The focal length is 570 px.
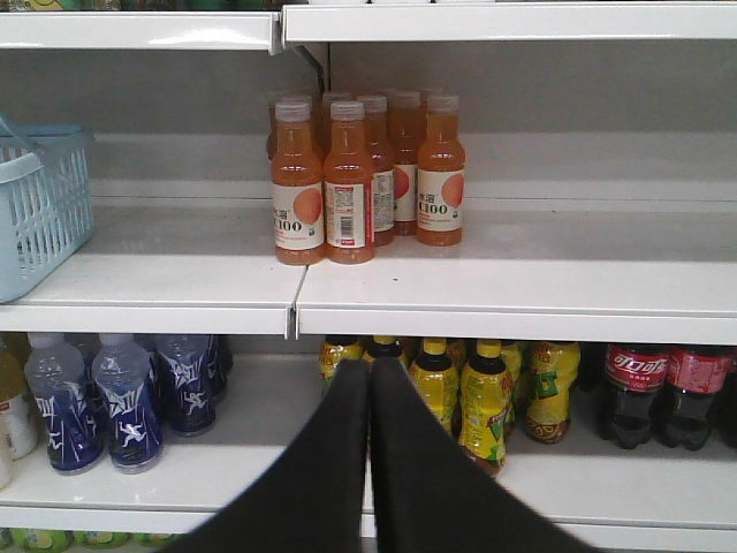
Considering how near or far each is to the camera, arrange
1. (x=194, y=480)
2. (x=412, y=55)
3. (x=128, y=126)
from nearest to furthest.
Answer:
(x=194, y=480) < (x=412, y=55) < (x=128, y=126)

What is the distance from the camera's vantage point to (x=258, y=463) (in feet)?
2.683

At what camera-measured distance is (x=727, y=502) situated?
0.739m

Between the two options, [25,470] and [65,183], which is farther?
[25,470]

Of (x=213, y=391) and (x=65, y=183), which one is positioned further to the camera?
(x=213, y=391)

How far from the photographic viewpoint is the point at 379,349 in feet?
2.480

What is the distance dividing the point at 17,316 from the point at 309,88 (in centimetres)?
48.2

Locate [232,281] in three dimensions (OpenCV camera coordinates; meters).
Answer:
(-0.159, 0.027, 0.679)

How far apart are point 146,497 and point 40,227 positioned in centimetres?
37.7

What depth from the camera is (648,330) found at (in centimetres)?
60.1

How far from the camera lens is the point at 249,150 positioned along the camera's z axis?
0.907m

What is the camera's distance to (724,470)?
31.09 inches

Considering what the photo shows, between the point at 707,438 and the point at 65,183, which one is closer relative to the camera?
the point at 65,183

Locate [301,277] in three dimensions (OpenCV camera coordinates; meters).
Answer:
(-0.079, 0.022, 0.691)

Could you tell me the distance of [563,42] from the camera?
0.821 m

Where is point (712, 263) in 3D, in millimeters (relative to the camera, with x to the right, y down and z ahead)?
(430, 5, 713)

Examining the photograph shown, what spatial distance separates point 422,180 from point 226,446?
484 millimetres

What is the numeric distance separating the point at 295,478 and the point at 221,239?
76.1 centimetres

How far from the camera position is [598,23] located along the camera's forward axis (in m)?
0.484

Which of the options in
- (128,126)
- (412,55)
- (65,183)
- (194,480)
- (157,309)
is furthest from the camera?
(128,126)

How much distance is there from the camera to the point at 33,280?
65.2 centimetres

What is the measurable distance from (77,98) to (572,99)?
753 mm

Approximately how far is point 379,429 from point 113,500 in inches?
31.51
